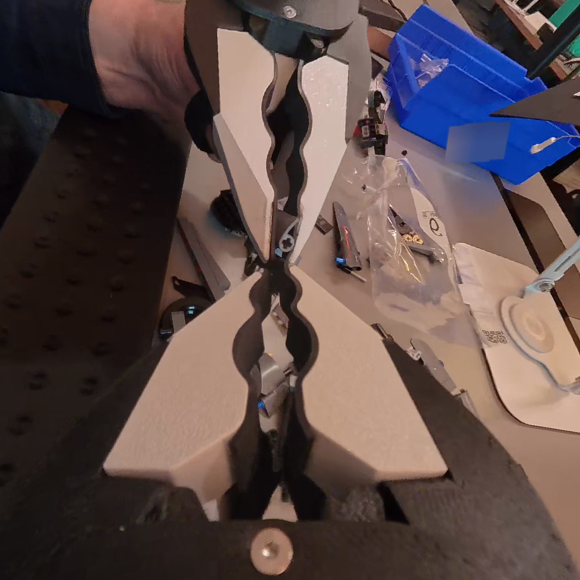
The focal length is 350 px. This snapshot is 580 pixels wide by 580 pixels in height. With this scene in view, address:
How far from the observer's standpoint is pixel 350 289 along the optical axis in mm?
338

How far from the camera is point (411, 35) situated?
0.649 metres

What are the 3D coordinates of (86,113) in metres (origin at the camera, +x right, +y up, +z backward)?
(-0.165, 0.142, -0.286)

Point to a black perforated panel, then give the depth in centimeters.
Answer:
(59,295), 20.0 centimeters

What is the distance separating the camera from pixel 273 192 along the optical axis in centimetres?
15.3

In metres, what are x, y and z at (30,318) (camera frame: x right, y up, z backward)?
(-0.142, -0.016, -0.187)

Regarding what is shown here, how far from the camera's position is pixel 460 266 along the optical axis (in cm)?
43.8

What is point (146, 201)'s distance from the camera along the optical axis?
0.866ft

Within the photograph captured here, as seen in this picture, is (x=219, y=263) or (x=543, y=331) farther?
(x=543, y=331)

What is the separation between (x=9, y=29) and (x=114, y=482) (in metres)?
0.316

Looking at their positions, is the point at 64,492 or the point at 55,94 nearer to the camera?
the point at 64,492

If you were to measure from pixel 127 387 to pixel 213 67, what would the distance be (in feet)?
0.458

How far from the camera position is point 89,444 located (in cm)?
6.5

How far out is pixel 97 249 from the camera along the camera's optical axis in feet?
0.741

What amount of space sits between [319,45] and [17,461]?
24.0cm

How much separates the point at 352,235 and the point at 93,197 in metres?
0.247

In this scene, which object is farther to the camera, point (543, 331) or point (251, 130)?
point (543, 331)

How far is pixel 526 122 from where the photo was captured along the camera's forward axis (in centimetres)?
55.8
